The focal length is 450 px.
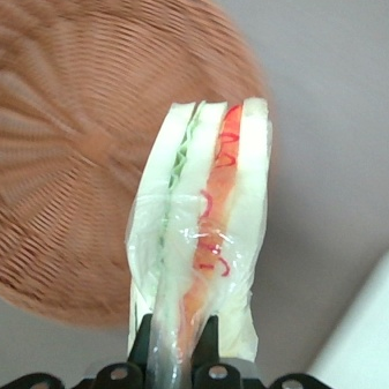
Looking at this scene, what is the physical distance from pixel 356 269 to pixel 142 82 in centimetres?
24.4

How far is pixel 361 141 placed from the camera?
36.7 centimetres

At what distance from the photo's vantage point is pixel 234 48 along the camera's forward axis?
318 millimetres

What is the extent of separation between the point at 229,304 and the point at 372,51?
0.290 m

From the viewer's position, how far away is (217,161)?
169 millimetres

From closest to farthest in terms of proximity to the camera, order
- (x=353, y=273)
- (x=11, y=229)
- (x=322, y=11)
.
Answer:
(x=322, y=11), (x=353, y=273), (x=11, y=229)

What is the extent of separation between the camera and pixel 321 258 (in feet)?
1.269

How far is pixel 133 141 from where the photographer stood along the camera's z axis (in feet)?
1.268

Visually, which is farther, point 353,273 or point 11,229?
point 11,229

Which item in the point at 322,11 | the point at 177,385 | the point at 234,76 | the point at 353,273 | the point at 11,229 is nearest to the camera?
the point at 177,385

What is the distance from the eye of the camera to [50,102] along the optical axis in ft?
1.291

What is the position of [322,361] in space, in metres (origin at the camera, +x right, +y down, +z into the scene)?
(0.116, 0.151, 0.399)

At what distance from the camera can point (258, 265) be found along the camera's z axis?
0.396 meters

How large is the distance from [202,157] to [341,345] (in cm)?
29.7

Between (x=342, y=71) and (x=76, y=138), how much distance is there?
0.232 m

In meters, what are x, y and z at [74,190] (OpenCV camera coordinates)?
(-0.106, -0.003, 0.401)

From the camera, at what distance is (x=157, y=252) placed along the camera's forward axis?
15.4cm

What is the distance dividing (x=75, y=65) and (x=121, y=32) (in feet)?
0.163

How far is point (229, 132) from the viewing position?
0.177 m

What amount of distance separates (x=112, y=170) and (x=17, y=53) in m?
0.127

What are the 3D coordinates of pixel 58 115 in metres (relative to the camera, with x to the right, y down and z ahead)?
(-0.118, -0.069, 0.394)

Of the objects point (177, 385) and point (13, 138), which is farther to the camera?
point (13, 138)

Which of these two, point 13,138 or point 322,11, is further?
point 13,138
